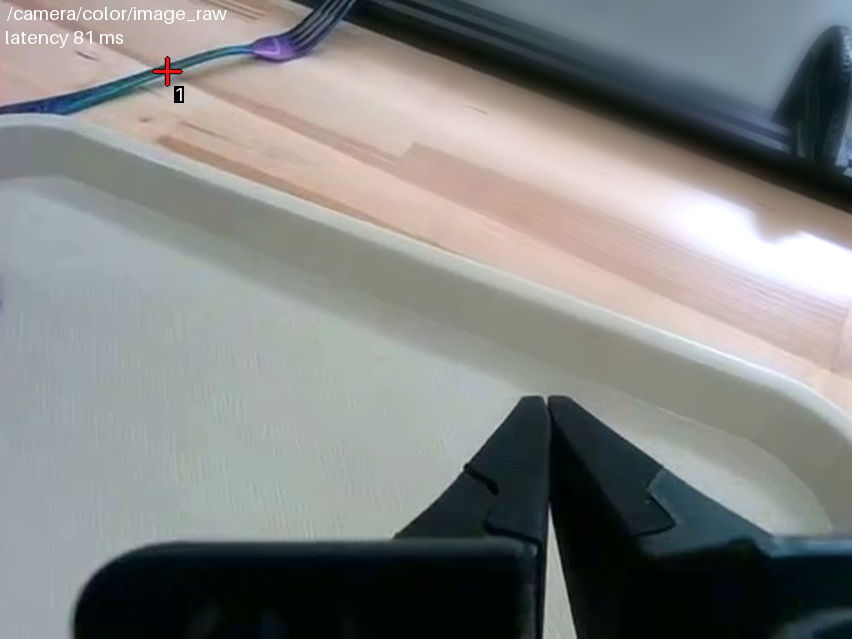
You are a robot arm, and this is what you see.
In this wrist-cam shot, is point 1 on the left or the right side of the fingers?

left

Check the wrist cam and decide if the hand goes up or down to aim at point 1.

up

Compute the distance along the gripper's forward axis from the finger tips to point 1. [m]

0.256 m

